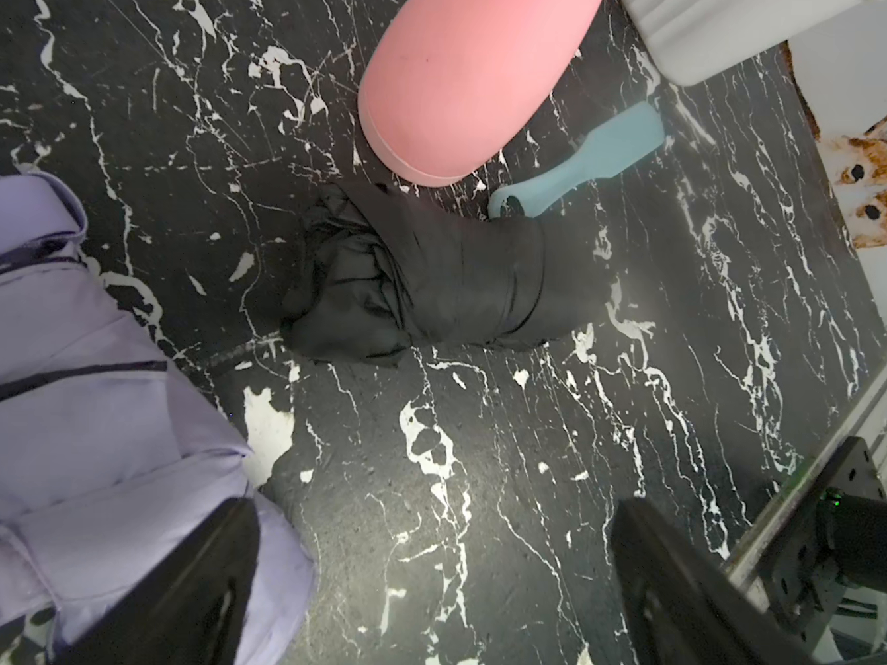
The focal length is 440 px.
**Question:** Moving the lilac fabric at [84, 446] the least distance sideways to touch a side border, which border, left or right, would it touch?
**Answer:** left

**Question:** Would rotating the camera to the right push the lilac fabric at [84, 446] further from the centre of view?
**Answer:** yes

